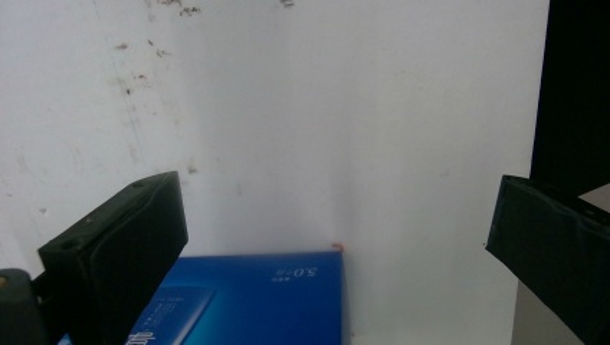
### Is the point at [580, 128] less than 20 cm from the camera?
No.

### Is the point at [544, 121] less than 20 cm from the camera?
No.

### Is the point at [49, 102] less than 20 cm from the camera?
No.

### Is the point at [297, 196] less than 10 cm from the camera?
No.

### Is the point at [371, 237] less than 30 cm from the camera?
Yes.

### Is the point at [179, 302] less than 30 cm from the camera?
Yes.

